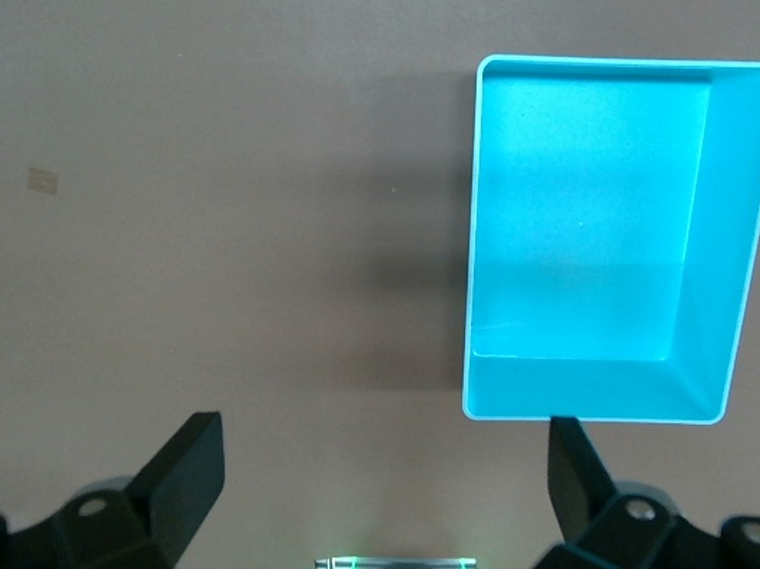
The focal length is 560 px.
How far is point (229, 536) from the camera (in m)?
0.67
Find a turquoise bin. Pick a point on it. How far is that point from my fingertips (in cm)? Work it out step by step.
Where the fingertips would meet: at (392, 429), depth ≈ 16.4 cm
Turquoise bin: at (732, 239), depth ≈ 48.8 cm
Forward = object depth − fingertip depth = 48.8 − 16.4 = 32.4 cm
Right of the fingertips ≈ 28.0 cm
Down from the fingertips ≈ -5.0 cm
Total distance = √(forward² + right² + down²) = √(32.4² + 28.0² + (-5.0)²) = 43.1 cm
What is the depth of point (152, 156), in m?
0.55
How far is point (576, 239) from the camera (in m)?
0.57
